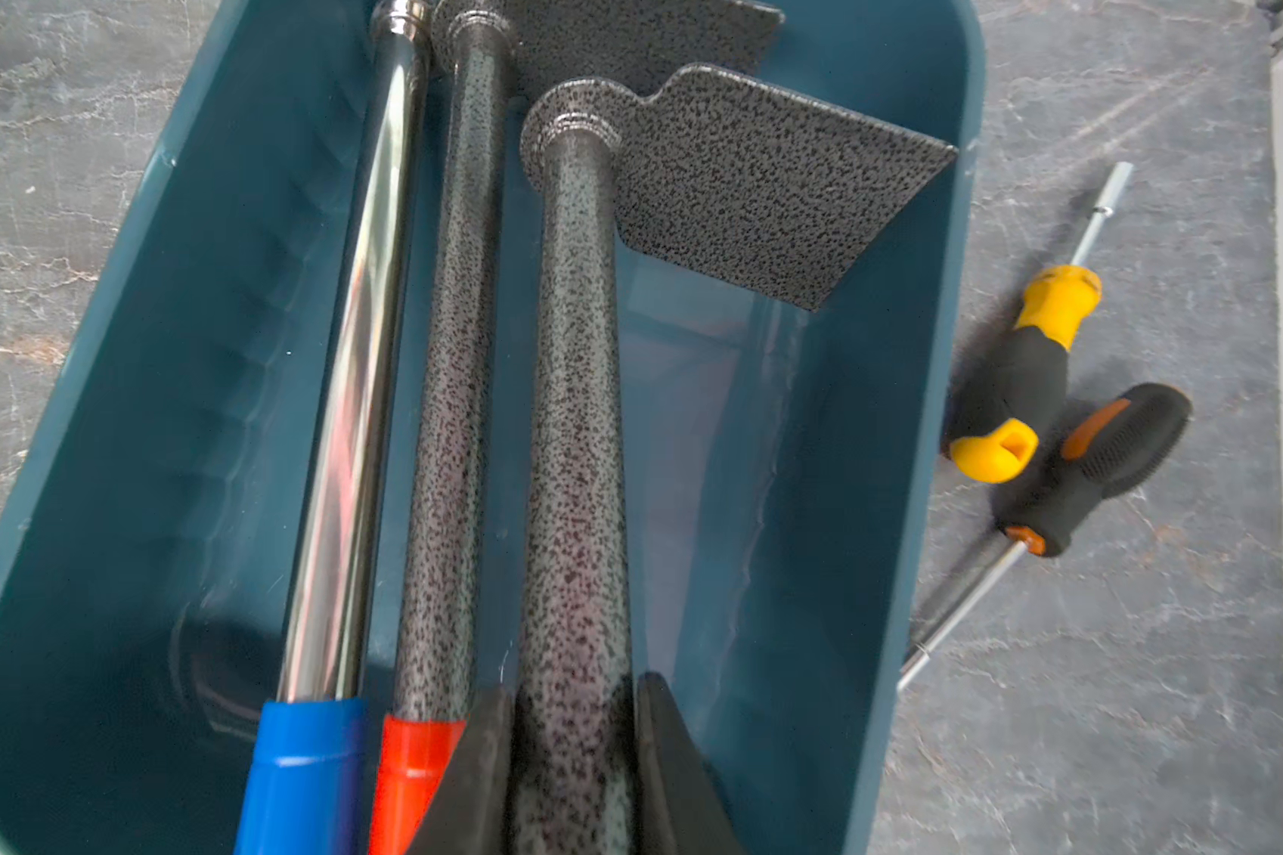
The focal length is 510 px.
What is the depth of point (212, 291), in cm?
17.1
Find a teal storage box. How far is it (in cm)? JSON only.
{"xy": [111, 666], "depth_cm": 16.1}
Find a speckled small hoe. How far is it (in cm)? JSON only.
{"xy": [746, 181], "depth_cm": 16.6}
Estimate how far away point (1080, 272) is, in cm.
23.6
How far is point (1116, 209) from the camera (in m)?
0.27
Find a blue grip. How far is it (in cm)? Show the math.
Position in the image: (302, 788)
Edge pixels: (244, 801), (356, 806)
Size in the image = √((356 - 244)² + (806 - 801)²) = 112 px
True size ≈ 2.5 cm
Depth = focal length × true size / size in the image = 510 × 2.5 / 112 = 11.4 cm
